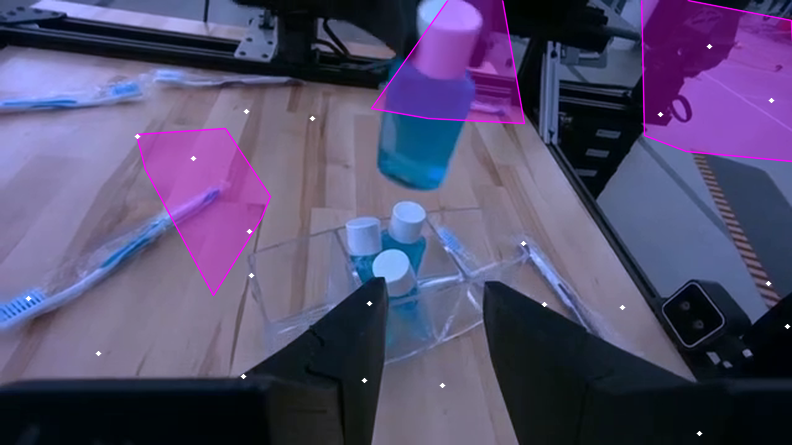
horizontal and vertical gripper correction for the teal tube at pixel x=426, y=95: 0 mm left, then 50 mm up.
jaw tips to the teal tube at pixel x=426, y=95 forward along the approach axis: 67 mm.
